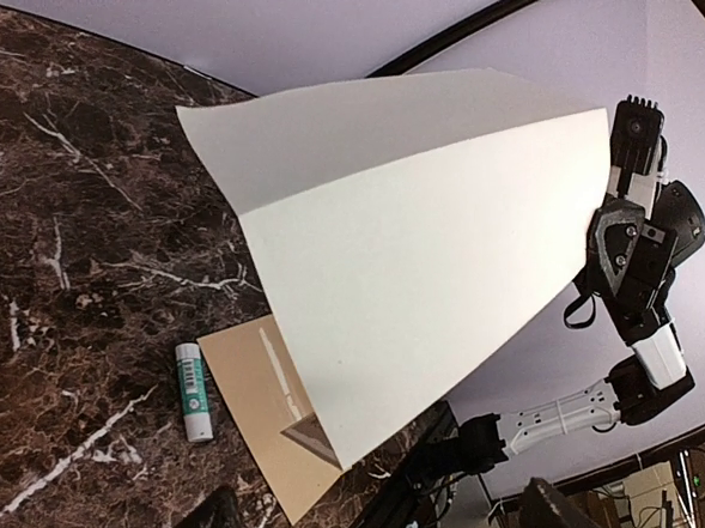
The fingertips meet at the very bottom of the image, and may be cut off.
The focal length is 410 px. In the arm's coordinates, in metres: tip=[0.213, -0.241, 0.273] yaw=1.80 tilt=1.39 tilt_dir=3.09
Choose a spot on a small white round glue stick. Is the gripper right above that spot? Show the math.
Small white round glue stick: pixel (187, 352)
Where the gripper would land: (62, 527)
Gap right in the picture ≈ 0.046 m
Gap up in the picture ≈ 0.183 m
Picture right, in the arm's axes = (cos(yaw), sin(yaw)) = (cos(1.80), sin(1.80)) = (-0.227, 0.974)
Picture up, in the arm's axes = (-sin(yaw), cos(yaw)) = (-0.974, -0.227)
Move = gap right × picture right + gap up × picture up = 0.046 × (-0.227, 0.974) + 0.183 × (-0.974, -0.227) = (-0.189, 0.003) m
Goal = tip + move = (0.213, -0.241) + (-0.189, 0.003) = (0.024, -0.238) m
Distance to move = √((-0.189)² + 0.003²) = 0.189 m
Lined up (within 0.02 m)? 0.189 ≥ 0.02, so no
